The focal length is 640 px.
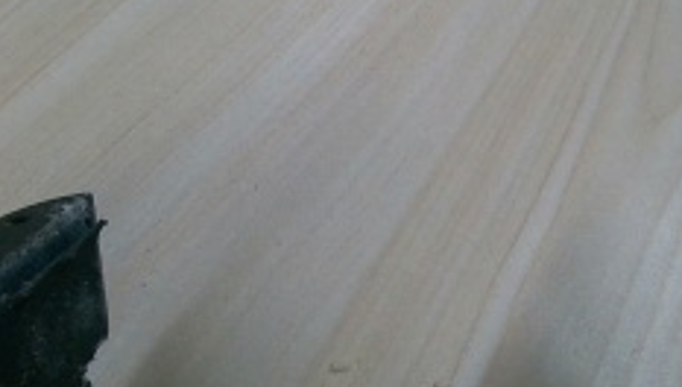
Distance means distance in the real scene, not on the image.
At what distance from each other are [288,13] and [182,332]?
0.260 feet

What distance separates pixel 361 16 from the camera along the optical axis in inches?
6.03

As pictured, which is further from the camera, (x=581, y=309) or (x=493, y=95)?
(x=493, y=95)

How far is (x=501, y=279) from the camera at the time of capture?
4.90 inches

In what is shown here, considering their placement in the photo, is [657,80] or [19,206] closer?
[19,206]

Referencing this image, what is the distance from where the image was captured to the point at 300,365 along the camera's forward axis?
11.4cm

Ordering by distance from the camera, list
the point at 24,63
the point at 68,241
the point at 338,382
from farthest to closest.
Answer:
the point at 24,63
the point at 338,382
the point at 68,241

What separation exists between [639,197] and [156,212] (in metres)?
0.101

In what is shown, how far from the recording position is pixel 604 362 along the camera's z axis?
11.8 cm

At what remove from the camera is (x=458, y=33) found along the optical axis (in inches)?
6.03

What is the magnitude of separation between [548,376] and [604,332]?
15 mm

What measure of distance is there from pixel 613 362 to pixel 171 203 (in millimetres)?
90

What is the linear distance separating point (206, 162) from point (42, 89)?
40 millimetres

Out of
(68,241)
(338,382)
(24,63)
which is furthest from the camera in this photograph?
(24,63)

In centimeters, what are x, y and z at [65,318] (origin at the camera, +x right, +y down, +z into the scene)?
(-3.2, 1.4, 7.4)

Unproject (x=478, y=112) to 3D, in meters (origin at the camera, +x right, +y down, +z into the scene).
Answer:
(0.031, -0.018, 0.143)

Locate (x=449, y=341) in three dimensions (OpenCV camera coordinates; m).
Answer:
(0.020, 0.027, 0.118)

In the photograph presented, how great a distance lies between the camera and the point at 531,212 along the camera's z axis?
13.2 cm

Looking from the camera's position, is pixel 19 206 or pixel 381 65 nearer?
pixel 19 206

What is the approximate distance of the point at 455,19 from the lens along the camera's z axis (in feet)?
0.510

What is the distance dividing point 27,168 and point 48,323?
0.220 ft

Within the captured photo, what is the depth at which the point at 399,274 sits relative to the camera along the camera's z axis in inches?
4.86

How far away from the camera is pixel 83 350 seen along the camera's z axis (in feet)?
0.260
